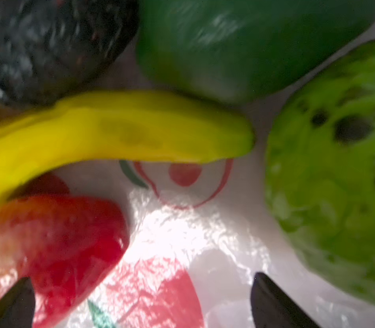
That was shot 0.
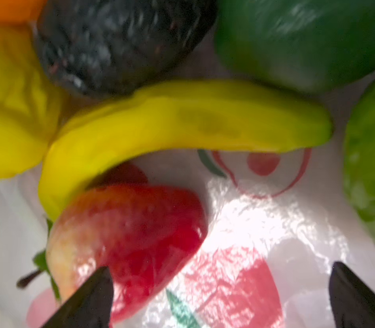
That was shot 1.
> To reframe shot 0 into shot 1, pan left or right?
left
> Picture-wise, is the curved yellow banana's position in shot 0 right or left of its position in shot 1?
left
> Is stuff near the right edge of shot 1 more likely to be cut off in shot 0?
no
